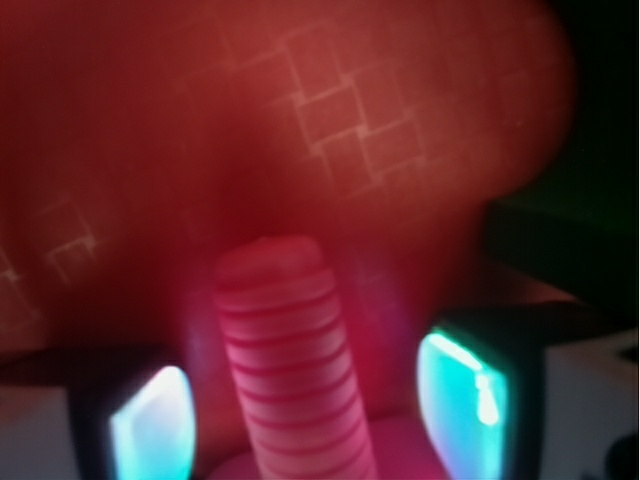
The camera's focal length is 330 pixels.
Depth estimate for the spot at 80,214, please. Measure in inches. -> 2.5 inches
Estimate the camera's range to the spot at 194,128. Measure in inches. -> 2.6 inches
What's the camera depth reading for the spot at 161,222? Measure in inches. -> 2.6 inches
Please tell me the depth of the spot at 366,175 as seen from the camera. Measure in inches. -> 2.8 inches
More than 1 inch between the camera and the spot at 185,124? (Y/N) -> Y
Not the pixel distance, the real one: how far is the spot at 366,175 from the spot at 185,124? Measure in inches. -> 1.5 inches
